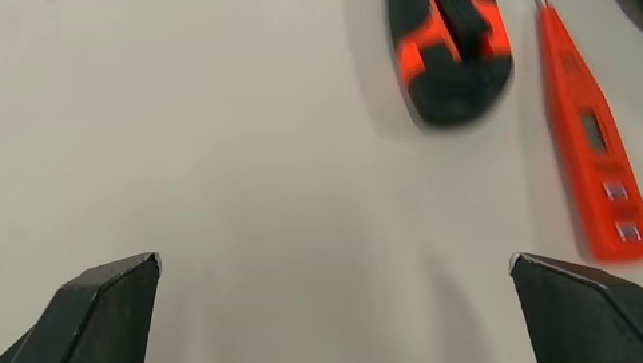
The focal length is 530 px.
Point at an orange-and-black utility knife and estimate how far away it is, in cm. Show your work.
Pixel: (448, 32)
Edges: (390, 28), (495, 2)
Apparent span = √((495 − 390)² + (28 − 2)²) = 108 px
Physical span ≈ 3.6 cm
Depth = focal length × physical span ÷ apparent span = 530 × 3.6 ÷ 108 = 17.7 cm
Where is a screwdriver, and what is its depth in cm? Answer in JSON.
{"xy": [606, 190], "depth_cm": 15.7}
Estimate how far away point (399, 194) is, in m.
0.16
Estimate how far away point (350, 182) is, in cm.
16.4
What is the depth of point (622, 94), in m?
0.18
